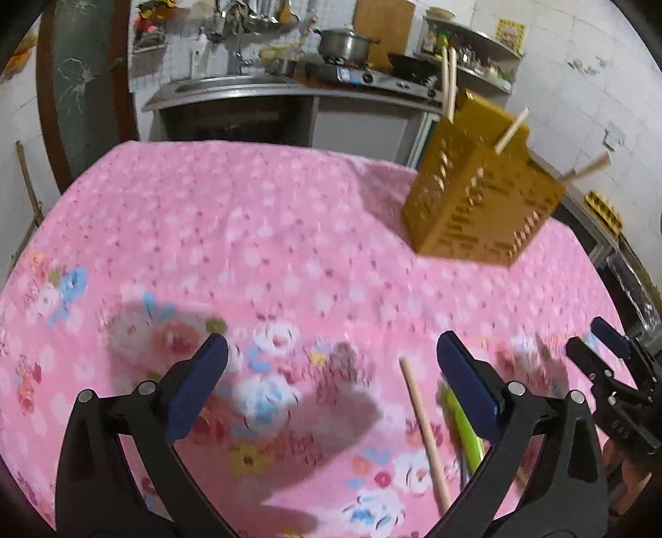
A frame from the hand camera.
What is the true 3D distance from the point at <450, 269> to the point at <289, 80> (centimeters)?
My estimate is 105.4 cm.
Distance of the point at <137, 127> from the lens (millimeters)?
That's 931 mm.
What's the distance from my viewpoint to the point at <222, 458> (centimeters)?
Roughly 10.6 cm.
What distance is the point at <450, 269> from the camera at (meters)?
Roughly 0.245 m from the viewpoint.
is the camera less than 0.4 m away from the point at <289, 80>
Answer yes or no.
no
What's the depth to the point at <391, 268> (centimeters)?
It's about 22.8 cm away.
